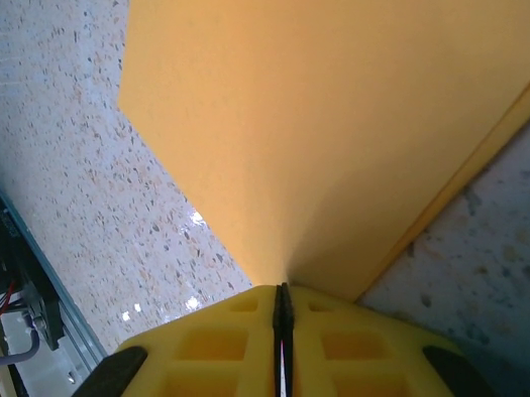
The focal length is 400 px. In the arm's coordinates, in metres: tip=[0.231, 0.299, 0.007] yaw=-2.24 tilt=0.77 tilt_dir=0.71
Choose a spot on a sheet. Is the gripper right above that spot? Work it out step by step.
Sheet: pixel (337, 85)
Going straight down, the gripper lands at: (290, 301)
Offset right in the image ~ 0.012 m
Offset up in the image ~ 0.052 m
Image right, in the arm's axes = (cos(yaw), sin(yaw)) = (cos(-2.24), sin(-2.24)) = (-0.620, -0.784)
Image up, in the arm's axes = (-sin(yaw), cos(yaw)) = (0.784, -0.620)
Move = offset right * image right + offset up * image up = 0.012 * (-0.620, -0.784) + 0.052 * (0.784, -0.620) = (0.033, -0.042) m
Goal = tip + move = (0.231, 0.299) + (0.033, -0.042) = (0.264, 0.257) m
Distance to move = sqrt(0.033**2 + (-0.042)**2) = 0.053 m
Lined up (within 0.02 m)? 0.053 >= 0.02, so no
